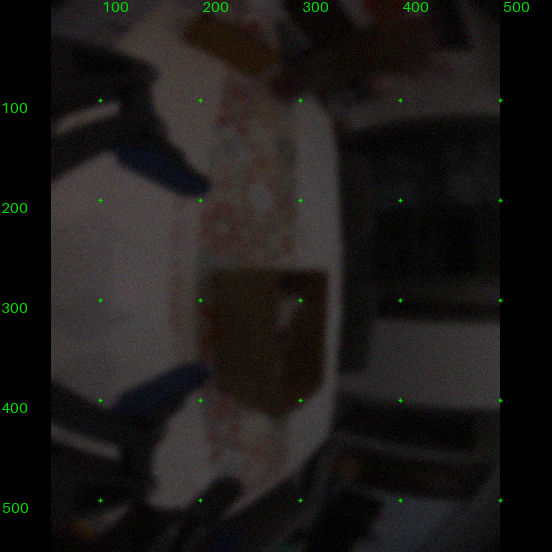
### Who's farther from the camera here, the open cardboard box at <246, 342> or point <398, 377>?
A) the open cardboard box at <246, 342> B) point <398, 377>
B) point <398, 377>

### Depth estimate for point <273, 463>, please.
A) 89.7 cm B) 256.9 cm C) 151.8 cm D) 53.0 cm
D) 53.0 cm

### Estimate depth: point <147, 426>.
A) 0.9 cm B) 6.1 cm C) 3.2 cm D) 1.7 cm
B) 6.1 cm

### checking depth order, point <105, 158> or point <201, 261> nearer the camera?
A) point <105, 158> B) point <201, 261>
A) point <105, 158>

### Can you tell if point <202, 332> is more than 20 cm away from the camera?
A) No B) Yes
B) Yes

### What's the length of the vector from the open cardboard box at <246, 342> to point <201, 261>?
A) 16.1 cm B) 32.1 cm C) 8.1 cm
A) 16.1 cm

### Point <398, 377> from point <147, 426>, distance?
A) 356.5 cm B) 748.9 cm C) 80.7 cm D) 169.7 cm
D) 169.7 cm

